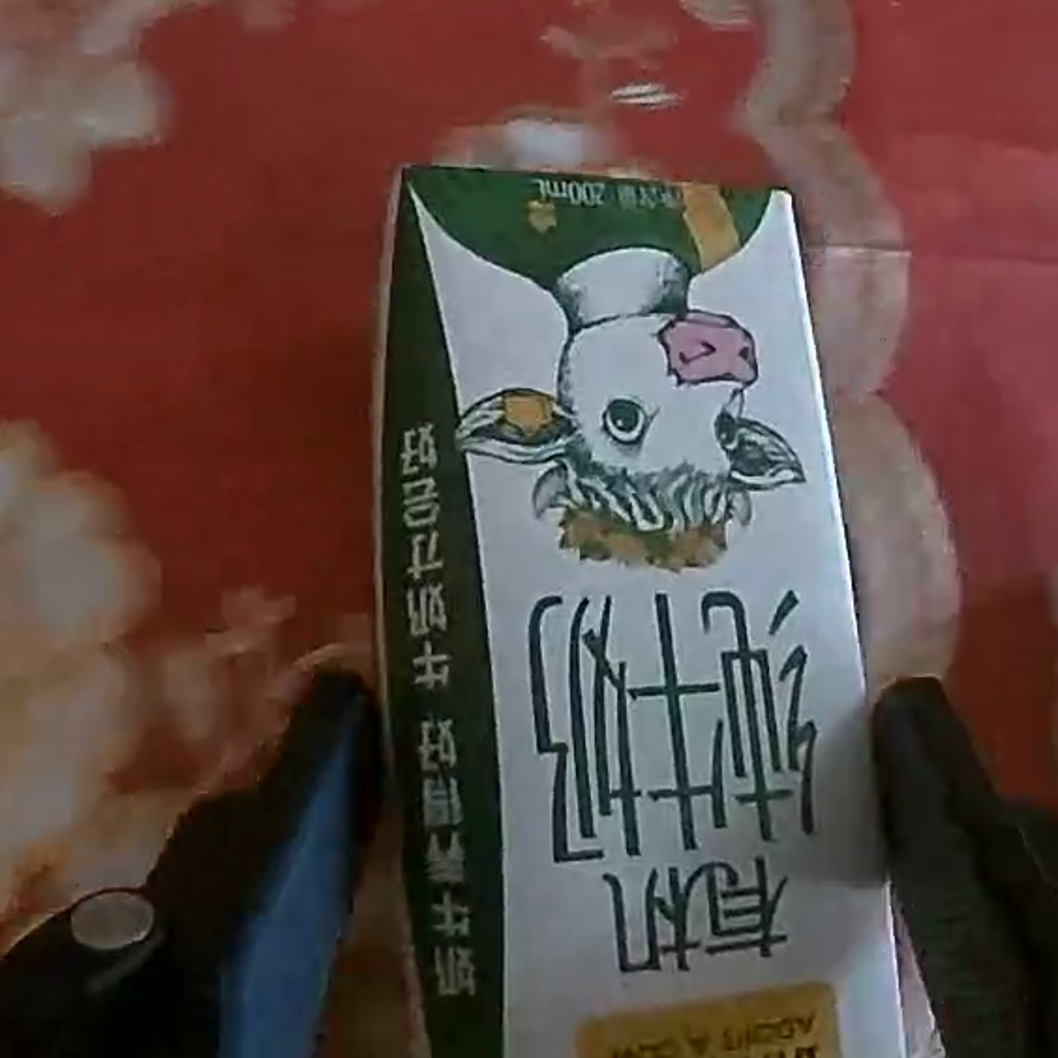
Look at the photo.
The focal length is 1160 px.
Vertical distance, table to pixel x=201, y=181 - 0 centimetres
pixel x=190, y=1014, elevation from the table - 6 centimetres
